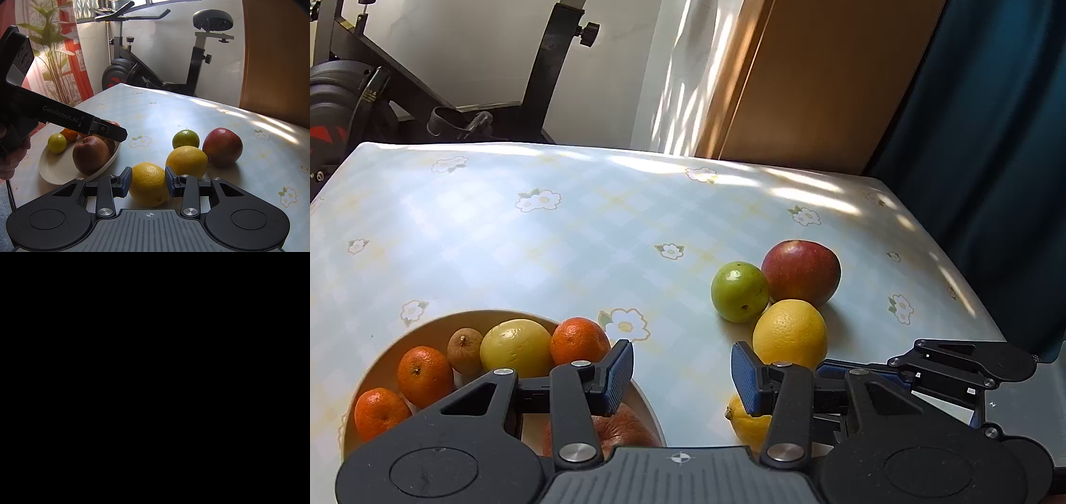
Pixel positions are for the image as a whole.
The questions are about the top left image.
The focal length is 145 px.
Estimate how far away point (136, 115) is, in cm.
38.7
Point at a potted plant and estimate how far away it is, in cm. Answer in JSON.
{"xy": [52, 58], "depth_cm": 58.9}
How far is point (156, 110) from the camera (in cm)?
39.5
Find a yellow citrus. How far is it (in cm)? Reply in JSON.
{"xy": [149, 173], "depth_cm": 17.1}
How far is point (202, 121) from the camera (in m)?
0.331
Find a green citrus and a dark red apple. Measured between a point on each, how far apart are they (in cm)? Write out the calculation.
Green citrus: pixel (185, 138), depth ≈ 23.1 cm
Dark red apple: pixel (91, 155), depth ≈ 21.0 cm
Difference across the image ≈ 15.1 cm
Depth difference = 23.1 − 21.0 = 2.1 cm
Straight-line distance = √(difference across the image² + depth difference²) = √(15.1² + 2.1²) = 15.2 cm
